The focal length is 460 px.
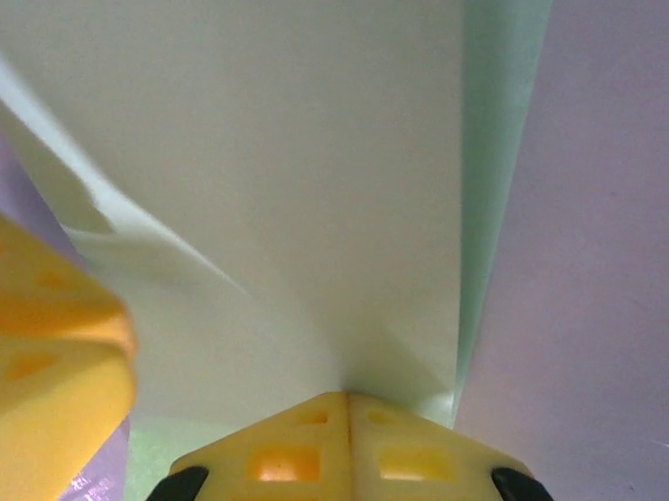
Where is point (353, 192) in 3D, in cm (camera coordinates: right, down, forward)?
(0.3, -0.9, 6.9)

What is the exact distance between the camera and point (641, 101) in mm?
48

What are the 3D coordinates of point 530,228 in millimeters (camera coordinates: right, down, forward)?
(25, -3, 58)

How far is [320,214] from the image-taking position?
0.07m

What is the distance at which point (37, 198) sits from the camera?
12.6 centimetres

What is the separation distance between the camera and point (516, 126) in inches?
2.12

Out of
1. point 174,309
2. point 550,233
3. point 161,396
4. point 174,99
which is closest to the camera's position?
point 550,233

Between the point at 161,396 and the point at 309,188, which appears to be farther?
the point at 161,396

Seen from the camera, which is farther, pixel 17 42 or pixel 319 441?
pixel 17 42

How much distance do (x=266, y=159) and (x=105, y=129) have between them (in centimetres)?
3.9

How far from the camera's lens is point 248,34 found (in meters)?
0.07

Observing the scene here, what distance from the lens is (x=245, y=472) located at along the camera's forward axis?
6.5 centimetres

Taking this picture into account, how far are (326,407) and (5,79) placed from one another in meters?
0.10

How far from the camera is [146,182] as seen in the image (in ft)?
0.30

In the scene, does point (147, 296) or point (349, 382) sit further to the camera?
point (147, 296)

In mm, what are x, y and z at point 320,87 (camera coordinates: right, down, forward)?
(-2, -23, 65)

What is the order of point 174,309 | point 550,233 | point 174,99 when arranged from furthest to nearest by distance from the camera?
point 174,309 > point 174,99 > point 550,233

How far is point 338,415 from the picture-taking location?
80 millimetres

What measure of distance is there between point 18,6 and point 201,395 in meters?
0.09

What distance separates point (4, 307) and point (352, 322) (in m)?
0.06

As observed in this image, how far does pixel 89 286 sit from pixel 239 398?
4.4cm

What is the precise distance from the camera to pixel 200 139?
8.0cm

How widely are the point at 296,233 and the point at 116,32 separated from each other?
4.6 centimetres
